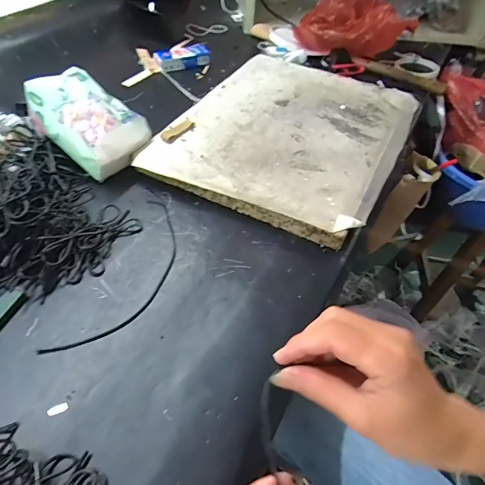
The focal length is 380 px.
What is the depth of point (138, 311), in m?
0.408
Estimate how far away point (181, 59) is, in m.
0.730
